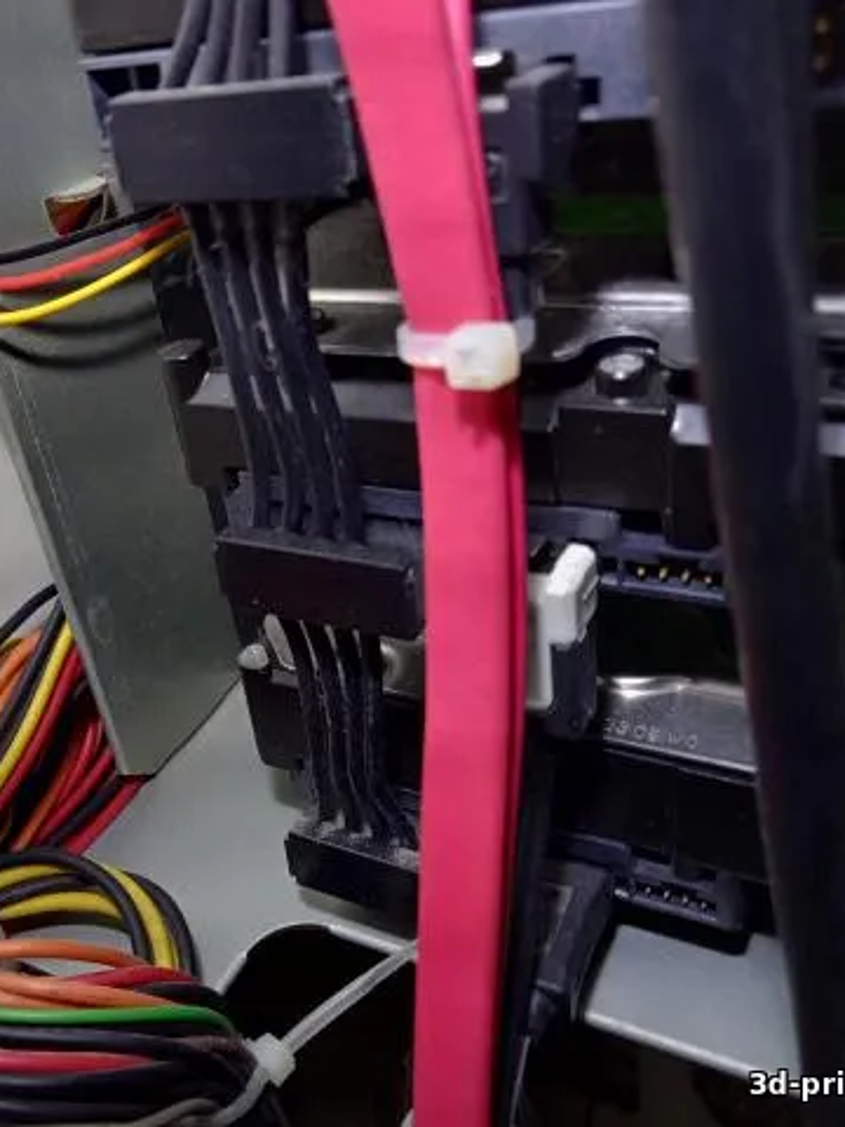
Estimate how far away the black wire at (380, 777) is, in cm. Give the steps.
Endpoints: (367, 636), (396, 843)
Physical size ≈ 2.5 cm
Apparent size = √((396 − 367)² + (843 − 636)²) = 209 px
Focal length ≈ 1210 px
Distance from the camera = focal length × physical size / apparent size = 1210 × 2.5 / 209 = 14.5 cm
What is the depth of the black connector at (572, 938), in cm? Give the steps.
Endpoints: (573, 862), (541, 1037)
Physical size ≈ 2.1 cm
Apparent size = √((573 − 541)² + (1037 − 862)²) = 178 px
Distance from the camera = focal length × physical size / apparent size = 1210 × 2.1 / 178 = 14.3 cm
